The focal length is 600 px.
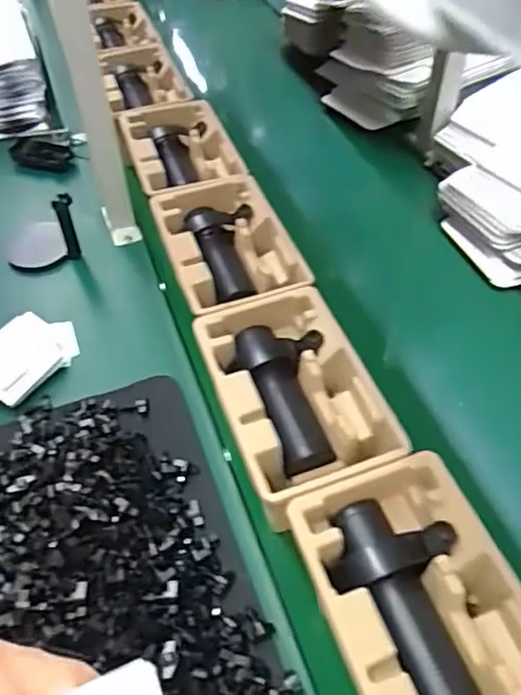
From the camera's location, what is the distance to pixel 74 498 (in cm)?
58.5

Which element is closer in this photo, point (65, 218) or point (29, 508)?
point (29, 508)

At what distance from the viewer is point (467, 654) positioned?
19.17 inches

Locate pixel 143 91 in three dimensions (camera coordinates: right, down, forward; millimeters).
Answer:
(-216, -474, 1060)

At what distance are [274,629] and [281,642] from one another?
0.040 feet

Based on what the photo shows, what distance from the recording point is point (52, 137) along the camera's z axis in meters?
1.053

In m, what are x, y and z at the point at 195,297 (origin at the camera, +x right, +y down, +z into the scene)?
(-0.076, -0.059, 0.681)

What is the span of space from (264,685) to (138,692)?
26.5 centimetres

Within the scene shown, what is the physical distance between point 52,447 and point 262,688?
30.8cm

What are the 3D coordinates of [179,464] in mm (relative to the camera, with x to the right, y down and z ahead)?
(-87, 121, 641)

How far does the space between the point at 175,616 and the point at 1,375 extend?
34.9cm

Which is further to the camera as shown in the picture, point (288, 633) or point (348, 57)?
point (348, 57)

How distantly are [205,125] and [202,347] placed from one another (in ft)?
1.464

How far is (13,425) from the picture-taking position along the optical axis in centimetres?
68.1

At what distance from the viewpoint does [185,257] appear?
2.362ft

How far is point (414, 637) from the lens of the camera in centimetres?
47.3

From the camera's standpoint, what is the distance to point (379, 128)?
108.6cm

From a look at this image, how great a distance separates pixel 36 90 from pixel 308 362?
0.814m

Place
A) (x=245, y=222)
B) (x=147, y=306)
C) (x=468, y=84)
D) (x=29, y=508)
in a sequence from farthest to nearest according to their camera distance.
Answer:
(x=468, y=84) > (x=147, y=306) > (x=245, y=222) > (x=29, y=508)

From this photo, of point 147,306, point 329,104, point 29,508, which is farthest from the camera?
point 329,104

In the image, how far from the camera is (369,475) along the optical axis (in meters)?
0.542

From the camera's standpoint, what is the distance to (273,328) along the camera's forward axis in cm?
69.4
